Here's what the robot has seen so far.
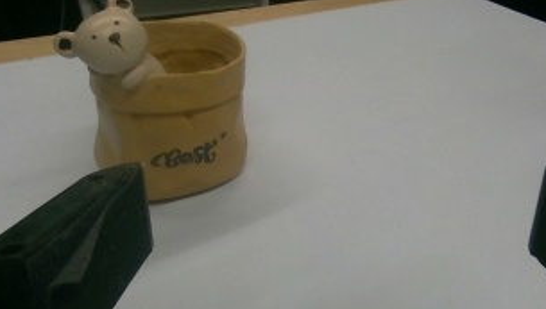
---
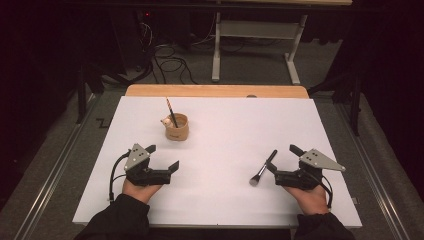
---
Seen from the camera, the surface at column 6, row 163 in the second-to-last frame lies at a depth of 239 mm.
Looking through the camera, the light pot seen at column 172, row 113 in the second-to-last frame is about 184 mm away.
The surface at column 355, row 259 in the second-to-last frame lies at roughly 191 mm from the camera.
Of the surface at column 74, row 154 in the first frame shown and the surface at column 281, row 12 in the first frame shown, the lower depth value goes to the surface at column 74, row 154 in the first frame shown.
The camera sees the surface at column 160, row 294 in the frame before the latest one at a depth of 174 mm.
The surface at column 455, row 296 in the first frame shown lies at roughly 176 mm from the camera.
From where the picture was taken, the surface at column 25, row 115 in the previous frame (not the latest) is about 278 mm away.
